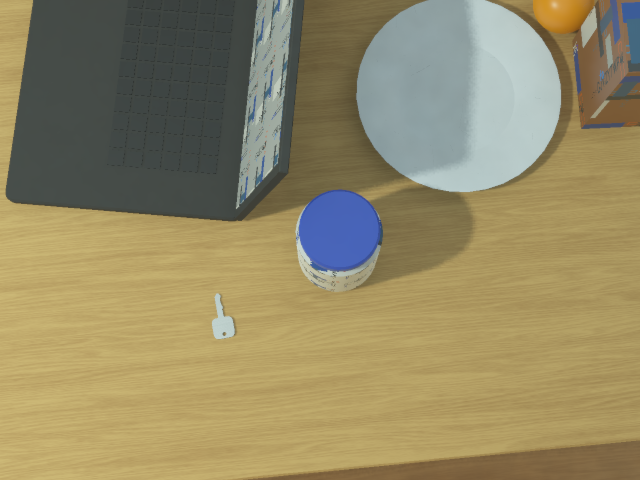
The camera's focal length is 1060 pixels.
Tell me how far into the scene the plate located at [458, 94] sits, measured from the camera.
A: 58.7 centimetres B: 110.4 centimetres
B: 110.4 centimetres
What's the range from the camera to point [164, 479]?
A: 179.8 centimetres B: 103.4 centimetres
B: 103.4 centimetres
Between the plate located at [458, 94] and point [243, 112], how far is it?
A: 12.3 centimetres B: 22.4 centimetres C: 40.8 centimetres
B: 22.4 centimetres
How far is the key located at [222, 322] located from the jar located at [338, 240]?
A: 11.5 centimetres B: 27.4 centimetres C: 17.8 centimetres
C: 17.8 centimetres
